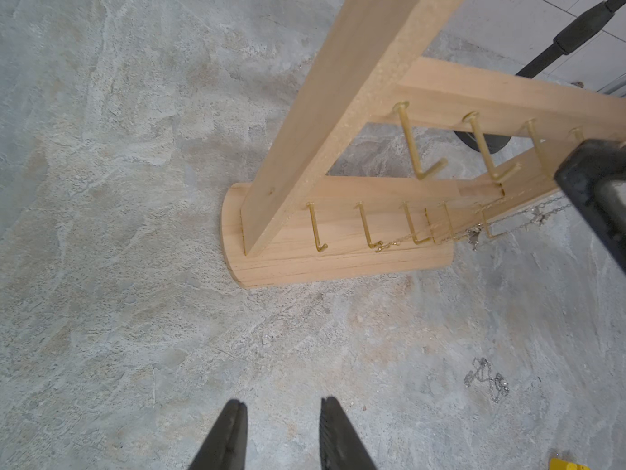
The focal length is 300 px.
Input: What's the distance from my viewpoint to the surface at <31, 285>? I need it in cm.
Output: 18.7 centimetres
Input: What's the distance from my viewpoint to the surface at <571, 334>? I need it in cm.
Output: 39.6 centimetres
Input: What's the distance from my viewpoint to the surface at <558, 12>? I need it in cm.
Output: 51.5 centimetres
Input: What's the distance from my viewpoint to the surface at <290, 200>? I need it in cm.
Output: 16.6 centimetres
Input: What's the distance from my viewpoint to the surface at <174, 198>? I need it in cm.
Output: 24.4 centimetres
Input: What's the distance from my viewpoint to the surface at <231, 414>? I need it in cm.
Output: 8.3 centimetres
